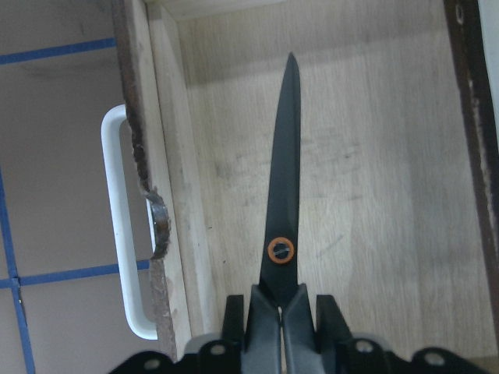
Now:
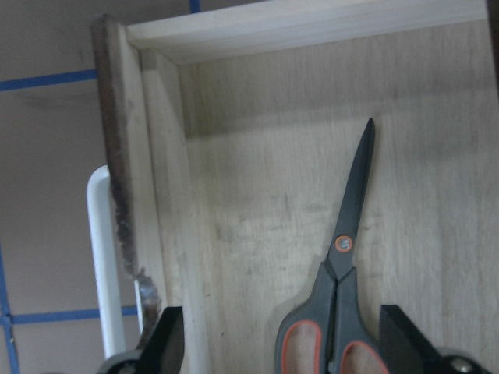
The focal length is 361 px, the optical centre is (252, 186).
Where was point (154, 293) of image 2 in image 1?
[165, 212]
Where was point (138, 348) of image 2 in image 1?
[153, 258]
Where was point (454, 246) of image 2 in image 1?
[423, 168]
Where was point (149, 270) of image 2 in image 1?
[160, 191]
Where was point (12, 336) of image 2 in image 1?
[20, 298]
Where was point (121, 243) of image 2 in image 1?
[136, 163]
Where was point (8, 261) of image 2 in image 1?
[15, 225]
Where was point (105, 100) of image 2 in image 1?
[119, 39]
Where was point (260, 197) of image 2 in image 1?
[253, 136]
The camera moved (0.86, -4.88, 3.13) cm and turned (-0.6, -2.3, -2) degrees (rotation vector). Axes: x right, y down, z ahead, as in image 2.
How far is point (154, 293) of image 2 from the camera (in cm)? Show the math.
Match in image 1: (165, 212)
Lens distortion: small
With the camera's turn undone = (165, 212) rotated by (0.6, 2.3, 2) degrees = (179, 205)
Parallax in y = 205 − 293 = -88 px
Pixels from centre = 205 − 186 = 19 px
Depth = (focal length × move down − pixels from centre × move ahead) / parallax = (361 × (-4.88) − 19 × 3.13) / (-88) = (-1761.68 − 59.47) / (-88) = -1821.15 / (-88) = 20.7 cm
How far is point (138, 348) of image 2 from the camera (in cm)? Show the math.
Match in image 1: (153, 258)
Lens distortion: small
With the camera's turn undone = (153, 258) rotated by (0.6, 2.3, 2) degrees = (166, 250)
Parallax in y = 250 − 348 = -98 px
Pixels from centre = 250 − 186 = 64 px
Depth = (focal length × move down − pixels from centre × move ahead) / parallax = (361 × (-4.88) − 64 × 3.13) / (-98) = (-1761.68 − 200.32) / (-98) = -1962 / (-98) = 20.0 cm
